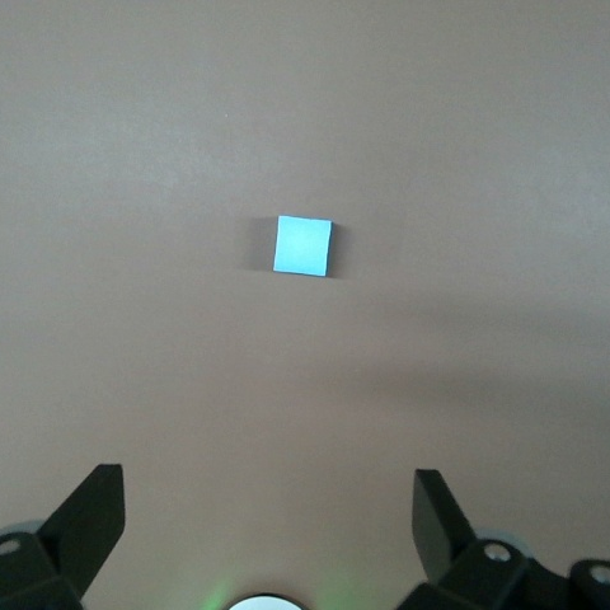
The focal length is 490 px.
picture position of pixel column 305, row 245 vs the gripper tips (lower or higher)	higher
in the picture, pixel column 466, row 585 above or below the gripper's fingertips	below
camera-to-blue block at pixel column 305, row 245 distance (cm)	55
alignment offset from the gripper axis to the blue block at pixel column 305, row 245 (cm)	right: 2 and up: 10
